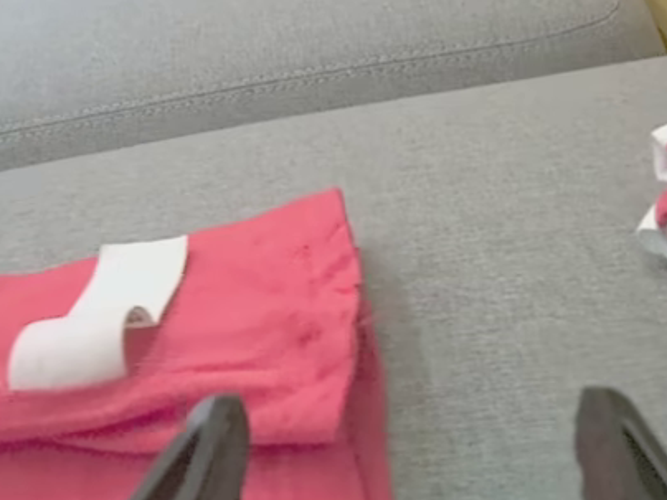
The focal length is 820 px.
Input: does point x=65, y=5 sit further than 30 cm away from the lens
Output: yes
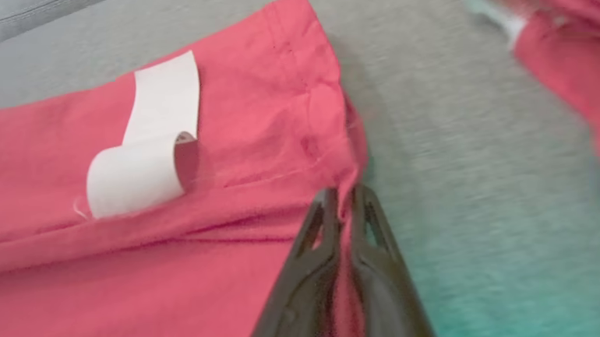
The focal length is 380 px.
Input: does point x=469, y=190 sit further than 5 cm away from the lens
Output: yes
